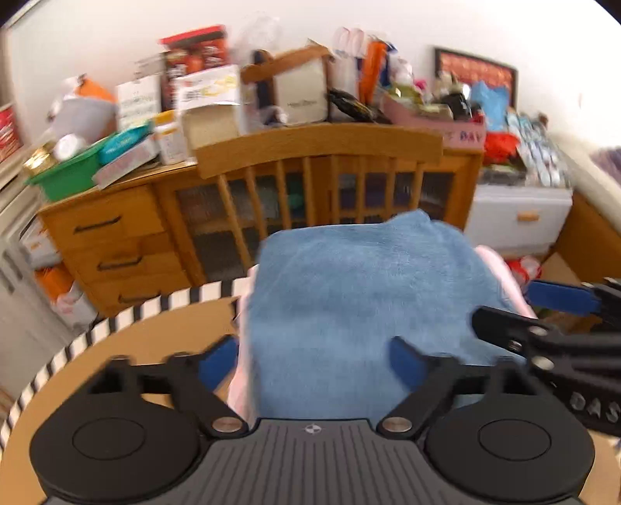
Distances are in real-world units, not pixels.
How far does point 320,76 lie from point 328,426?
2.324 feet

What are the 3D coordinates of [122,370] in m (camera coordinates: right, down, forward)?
(-0.063, 0.034, 0.076)

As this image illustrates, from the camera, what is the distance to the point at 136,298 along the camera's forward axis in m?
0.854

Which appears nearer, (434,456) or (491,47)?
(434,456)

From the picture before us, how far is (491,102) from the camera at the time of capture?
0.742 metres

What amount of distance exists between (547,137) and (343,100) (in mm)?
901

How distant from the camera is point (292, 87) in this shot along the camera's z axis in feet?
1.901

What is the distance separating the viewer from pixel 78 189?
581 millimetres

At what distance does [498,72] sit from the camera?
0.715 meters

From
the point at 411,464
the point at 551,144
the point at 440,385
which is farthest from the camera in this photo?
the point at 551,144

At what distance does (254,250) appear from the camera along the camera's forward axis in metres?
0.699

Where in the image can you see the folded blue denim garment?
[361, 295]

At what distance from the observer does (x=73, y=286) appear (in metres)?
0.811

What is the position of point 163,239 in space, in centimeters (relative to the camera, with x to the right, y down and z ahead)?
(-40.5, -7.4, 69.7)

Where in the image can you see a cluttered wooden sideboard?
(109,241)

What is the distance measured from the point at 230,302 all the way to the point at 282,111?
0.461m

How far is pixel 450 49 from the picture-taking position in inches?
27.36

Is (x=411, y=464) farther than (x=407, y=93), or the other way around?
(x=407, y=93)

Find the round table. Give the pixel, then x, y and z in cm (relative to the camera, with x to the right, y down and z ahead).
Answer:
[117,349], at (-27.8, 11.6, 32.5)

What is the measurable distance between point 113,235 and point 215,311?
0.534 meters
